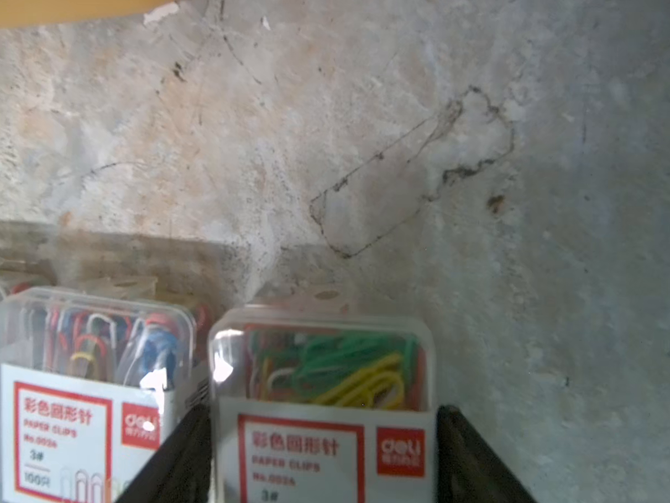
What distance is the point at (210, 91) from the camera at in inches? Round it. Digits only.
4

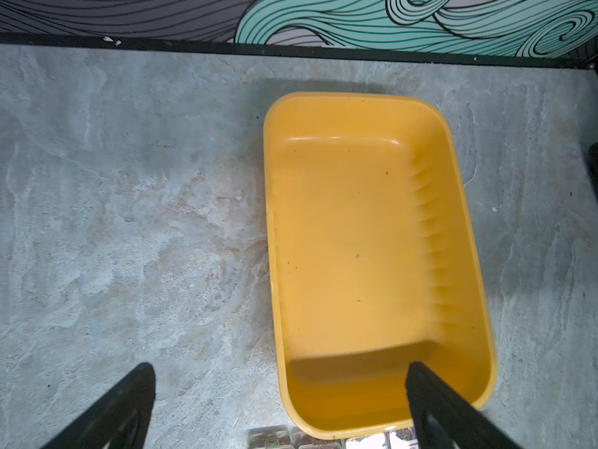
What distance is the point at (572, 427) from the camera at in inches? Round it. Digits only.
15

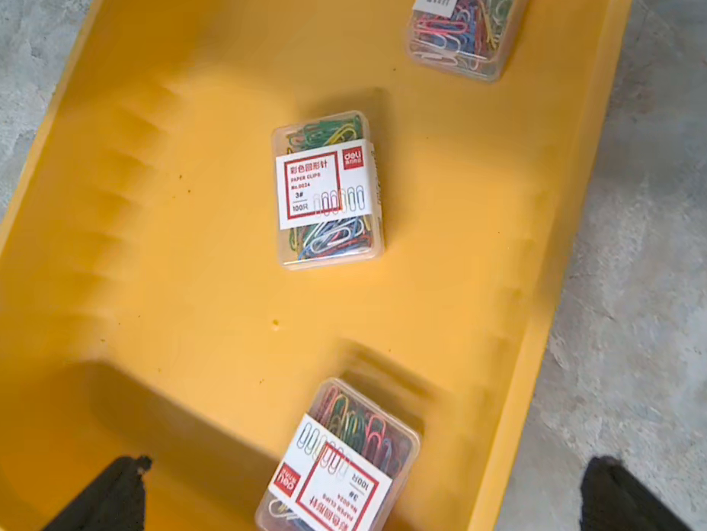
What distance is the point at (576, 331) from the camera at in inches? Round it. Digits only.
10

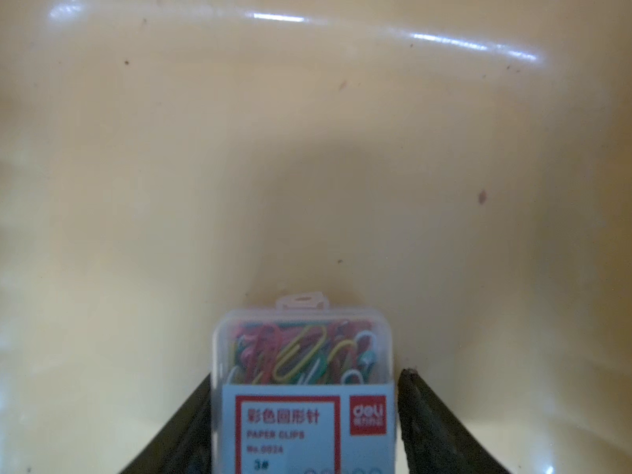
What distance is the point at (453, 377) from the camera at in inches? Round it. Digits only.
4

